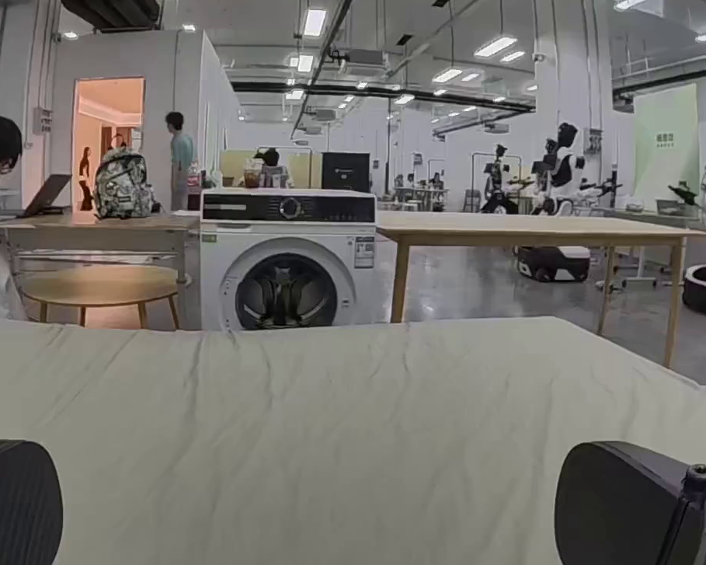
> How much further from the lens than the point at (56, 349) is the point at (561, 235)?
0.9 meters.
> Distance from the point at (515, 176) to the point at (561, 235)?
5.4 meters.
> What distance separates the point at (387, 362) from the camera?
0.8 meters.
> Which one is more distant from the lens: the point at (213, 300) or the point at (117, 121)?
The point at (117, 121).
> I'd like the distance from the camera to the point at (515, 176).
6.5 meters.
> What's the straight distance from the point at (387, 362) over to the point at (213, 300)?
0.8 meters.
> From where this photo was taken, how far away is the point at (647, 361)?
0.8 meters.
